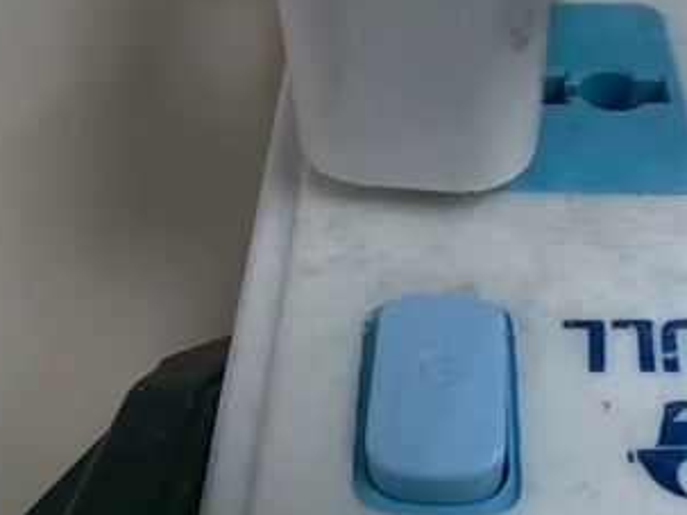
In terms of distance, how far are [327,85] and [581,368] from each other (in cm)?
3.5

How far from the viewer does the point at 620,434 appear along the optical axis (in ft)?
0.24

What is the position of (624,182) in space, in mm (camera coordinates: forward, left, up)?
(92, -30, 8)

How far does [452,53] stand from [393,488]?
3.8cm

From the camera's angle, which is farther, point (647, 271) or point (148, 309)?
point (148, 309)

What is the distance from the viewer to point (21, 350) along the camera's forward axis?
119 mm

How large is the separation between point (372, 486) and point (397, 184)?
3.3 centimetres

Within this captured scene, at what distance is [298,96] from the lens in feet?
0.29

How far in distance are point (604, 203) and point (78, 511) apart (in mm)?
57

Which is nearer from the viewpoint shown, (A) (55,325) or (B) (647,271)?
(B) (647,271)

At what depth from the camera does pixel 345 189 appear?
0.311 feet

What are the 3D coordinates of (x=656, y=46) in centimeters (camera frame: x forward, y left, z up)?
(10.8, -3.9, 2.6)

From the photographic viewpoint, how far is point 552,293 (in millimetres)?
82

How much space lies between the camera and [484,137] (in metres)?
0.09

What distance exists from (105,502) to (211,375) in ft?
0.06

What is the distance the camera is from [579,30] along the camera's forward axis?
11.2cm

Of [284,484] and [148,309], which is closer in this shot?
[284,484]

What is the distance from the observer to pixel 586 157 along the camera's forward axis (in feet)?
0.31

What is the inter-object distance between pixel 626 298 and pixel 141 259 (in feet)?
0.23

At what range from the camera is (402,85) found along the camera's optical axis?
0.08 metres

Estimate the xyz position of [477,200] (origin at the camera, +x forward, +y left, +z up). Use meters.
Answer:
(0.091, -0.014, 0.006)
